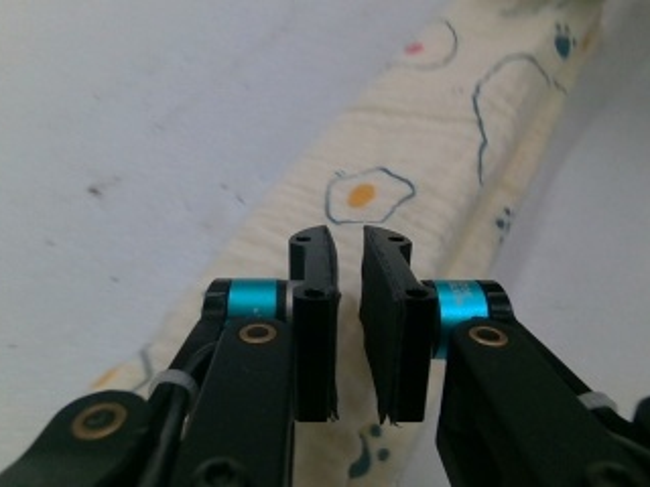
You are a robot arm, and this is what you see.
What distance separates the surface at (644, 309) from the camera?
15.9 centimeters.
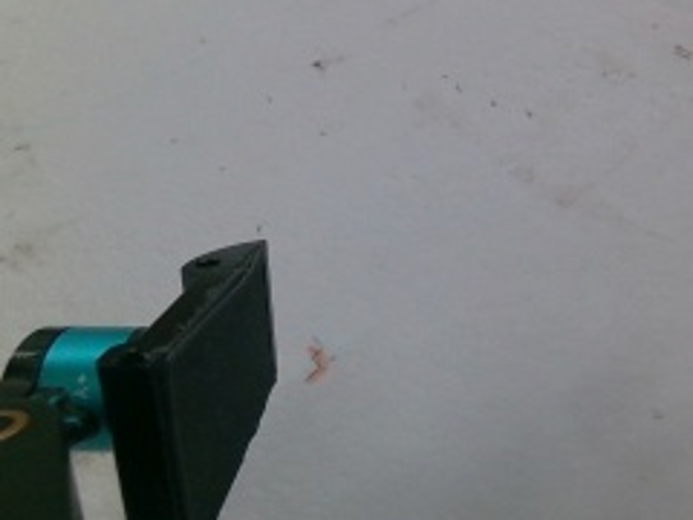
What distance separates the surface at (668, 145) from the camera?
20.5 centimeters.
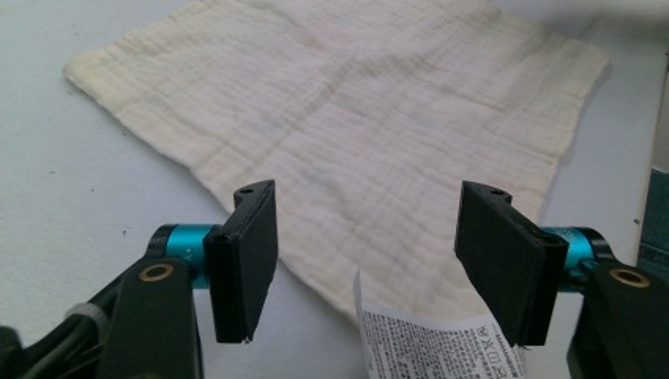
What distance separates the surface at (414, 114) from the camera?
21.6 centimeters.
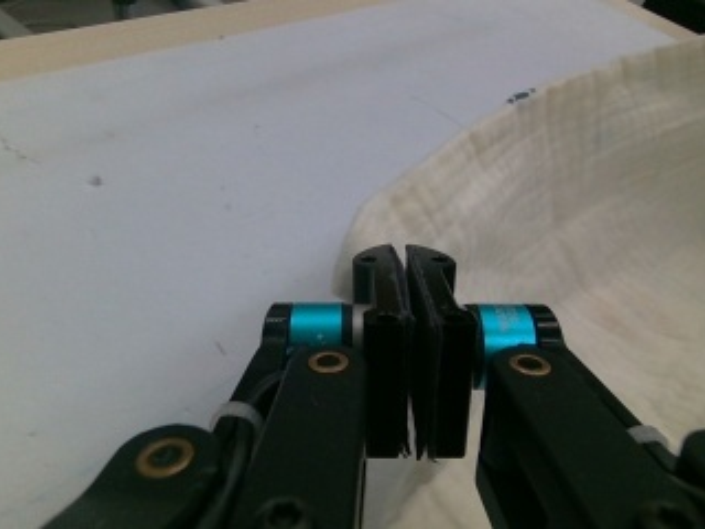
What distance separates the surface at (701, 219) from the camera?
25.5 centimeters.
